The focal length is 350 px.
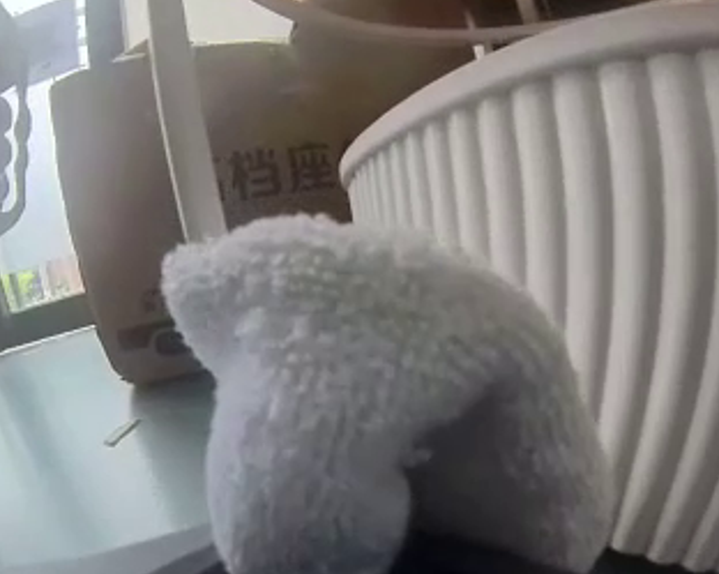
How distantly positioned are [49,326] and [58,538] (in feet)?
5.08

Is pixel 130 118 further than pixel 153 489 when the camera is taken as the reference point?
Yes

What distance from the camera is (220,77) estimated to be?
462 millimetres

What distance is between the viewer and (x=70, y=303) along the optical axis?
47.90 inches

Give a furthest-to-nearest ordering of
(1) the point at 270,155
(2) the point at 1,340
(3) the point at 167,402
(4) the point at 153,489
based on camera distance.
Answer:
(2) the point at 1,340
(1) the point at 270,155
(3) the point at 167,402
(4) the point at 153,489

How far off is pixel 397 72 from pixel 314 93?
15.0cm

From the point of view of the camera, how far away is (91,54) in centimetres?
114.6

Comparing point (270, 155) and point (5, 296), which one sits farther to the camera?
point (5, 296)

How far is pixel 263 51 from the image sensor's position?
0.48 m

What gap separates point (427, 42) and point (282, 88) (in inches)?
8.69

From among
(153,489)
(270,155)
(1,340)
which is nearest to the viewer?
(153,489)

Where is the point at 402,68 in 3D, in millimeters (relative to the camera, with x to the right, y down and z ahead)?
(78, -369, 562)

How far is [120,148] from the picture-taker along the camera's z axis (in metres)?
0.41

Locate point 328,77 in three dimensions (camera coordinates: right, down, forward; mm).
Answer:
(-41, -331, 521)

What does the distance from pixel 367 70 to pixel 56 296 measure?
1527mm

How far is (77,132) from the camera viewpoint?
388 millimetres

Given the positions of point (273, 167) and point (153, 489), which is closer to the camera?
point (153, 489)

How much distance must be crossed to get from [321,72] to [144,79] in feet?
0.86

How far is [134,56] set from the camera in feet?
1.33

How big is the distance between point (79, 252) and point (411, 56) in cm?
60.8

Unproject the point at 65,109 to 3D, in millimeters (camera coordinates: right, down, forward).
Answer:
(-401, -274, 379)

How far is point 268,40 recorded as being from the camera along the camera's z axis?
0.49 meters

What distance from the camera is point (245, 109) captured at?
18.93 inches
